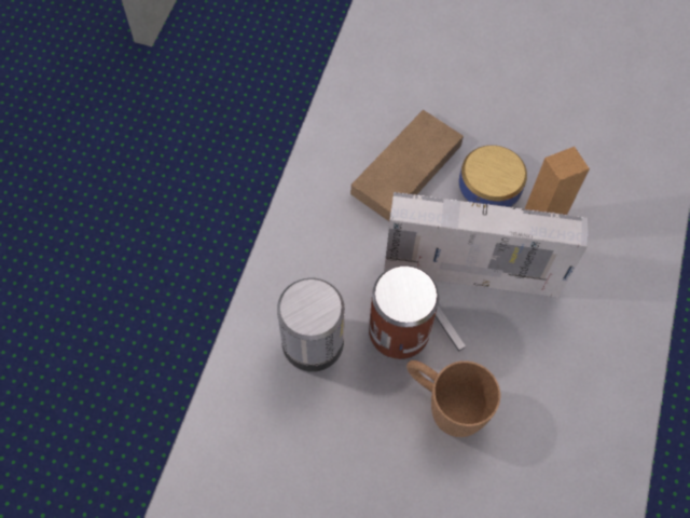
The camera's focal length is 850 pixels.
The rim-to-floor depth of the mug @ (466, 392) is 6.0 centimeters.
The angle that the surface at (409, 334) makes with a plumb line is 0°.
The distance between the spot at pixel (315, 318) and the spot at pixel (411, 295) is 10.8 centimeters.
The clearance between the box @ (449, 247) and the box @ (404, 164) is 3.6 centimeters.
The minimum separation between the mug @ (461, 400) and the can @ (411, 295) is 1.6 centimeters.
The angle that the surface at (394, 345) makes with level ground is 90°.
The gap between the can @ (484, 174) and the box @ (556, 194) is 2.3 centimeters.
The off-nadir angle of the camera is 27°.
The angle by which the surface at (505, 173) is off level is 0°.
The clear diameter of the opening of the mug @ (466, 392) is 7.0 centimeters.
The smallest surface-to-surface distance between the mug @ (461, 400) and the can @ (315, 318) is 7.9 centimeters.
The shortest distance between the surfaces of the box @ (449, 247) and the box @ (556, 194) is 3.4 centimeters.
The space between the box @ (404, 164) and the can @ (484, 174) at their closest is 2.3 centimeters.
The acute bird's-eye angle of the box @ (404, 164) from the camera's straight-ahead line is 38°.
